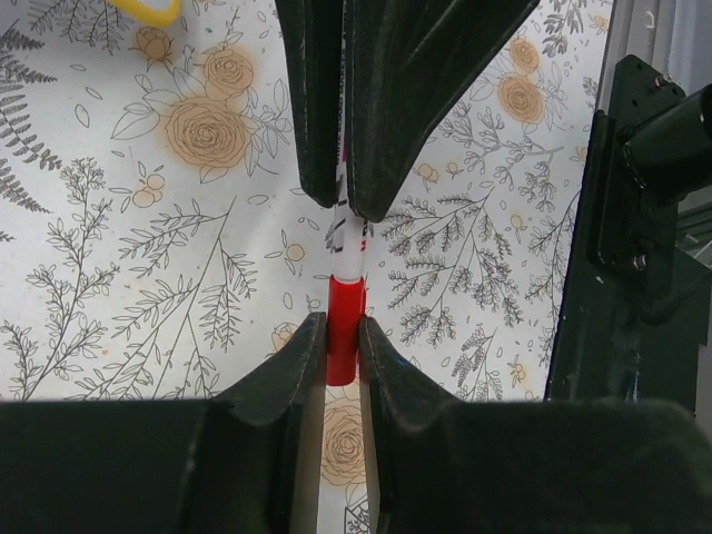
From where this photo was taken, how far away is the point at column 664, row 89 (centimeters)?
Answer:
36.2 centimeters
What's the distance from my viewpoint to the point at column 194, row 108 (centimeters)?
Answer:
22.7 centimeters
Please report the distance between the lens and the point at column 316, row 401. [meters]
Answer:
0.104 meters
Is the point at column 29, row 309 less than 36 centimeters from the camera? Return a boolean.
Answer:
true
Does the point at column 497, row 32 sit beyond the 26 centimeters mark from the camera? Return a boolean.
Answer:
false
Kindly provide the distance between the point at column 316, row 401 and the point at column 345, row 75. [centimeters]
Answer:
7.6 centimeters
